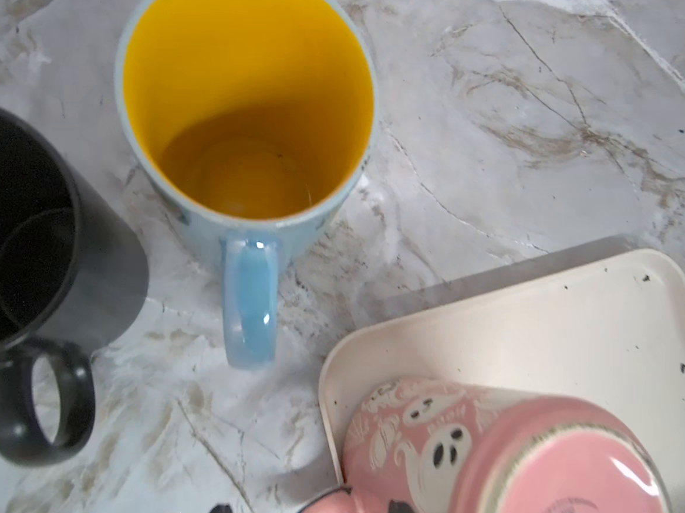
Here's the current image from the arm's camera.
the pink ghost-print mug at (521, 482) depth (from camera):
12.2 centimetres.
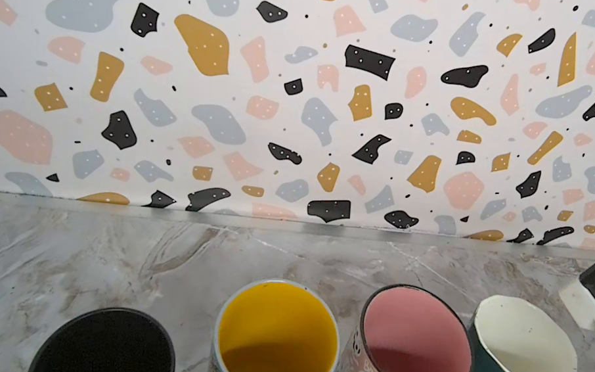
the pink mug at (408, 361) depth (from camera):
37.5 centimetres.
